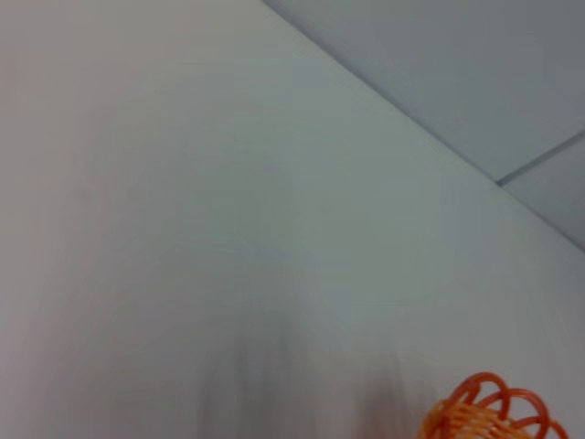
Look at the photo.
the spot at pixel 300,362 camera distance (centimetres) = 25.2
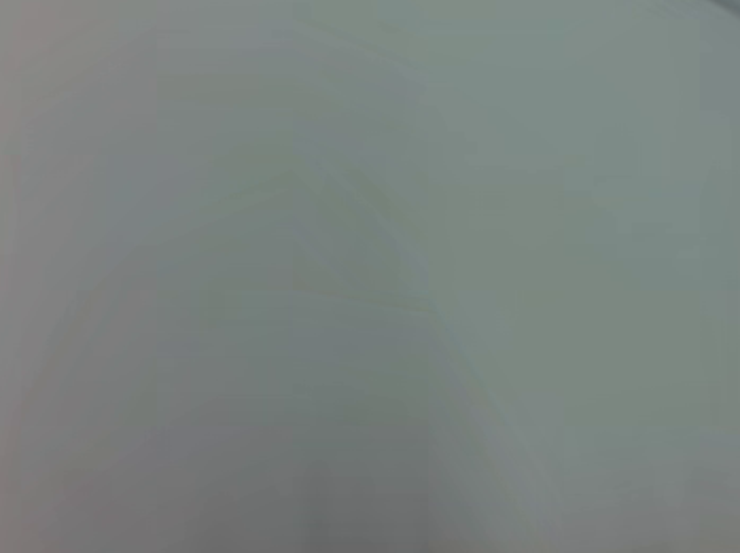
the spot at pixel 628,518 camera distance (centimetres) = 29.5
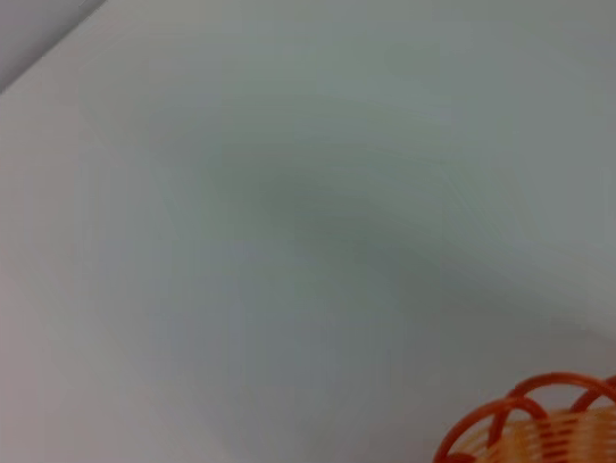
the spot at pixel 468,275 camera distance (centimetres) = 29.8
